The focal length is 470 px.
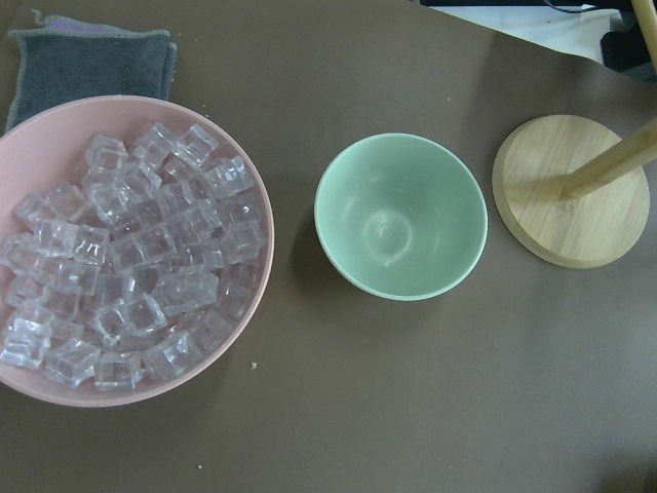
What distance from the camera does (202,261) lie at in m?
0.332

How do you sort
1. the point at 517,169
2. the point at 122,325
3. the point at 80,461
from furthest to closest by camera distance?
the point at 517,169, the point at 80,461, the point at 122,325

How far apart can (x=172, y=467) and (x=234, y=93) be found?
315mm

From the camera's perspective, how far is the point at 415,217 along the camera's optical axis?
1.326 ft

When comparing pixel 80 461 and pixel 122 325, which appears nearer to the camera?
pixel 122 325

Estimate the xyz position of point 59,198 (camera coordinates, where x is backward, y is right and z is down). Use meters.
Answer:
(-0.345, -0.197, -0.034)

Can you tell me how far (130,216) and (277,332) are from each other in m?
0.143

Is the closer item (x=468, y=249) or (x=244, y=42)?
(x=468, y=249)

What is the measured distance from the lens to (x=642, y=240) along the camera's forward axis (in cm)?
44.2

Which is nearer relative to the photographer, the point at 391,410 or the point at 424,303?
the point at 391,410

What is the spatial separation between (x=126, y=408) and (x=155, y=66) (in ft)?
0.936

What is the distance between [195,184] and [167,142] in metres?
0.035

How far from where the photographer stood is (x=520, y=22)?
61.6 cm

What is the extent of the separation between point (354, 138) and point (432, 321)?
0.585 feet

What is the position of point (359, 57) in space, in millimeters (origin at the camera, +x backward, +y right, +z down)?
(-457, 29, -181)

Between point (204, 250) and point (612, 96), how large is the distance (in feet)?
1.406

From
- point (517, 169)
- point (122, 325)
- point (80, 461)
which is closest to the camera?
point (122, 325)

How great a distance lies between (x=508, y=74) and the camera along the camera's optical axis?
470 millimetres

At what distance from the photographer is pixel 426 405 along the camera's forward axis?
15.09 inches

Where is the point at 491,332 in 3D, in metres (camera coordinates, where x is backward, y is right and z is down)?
(-0.405, 0.138, 0.074)

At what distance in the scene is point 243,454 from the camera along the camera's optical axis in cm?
35.9

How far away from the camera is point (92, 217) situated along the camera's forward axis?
1.141 ft

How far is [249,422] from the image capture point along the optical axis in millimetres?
365
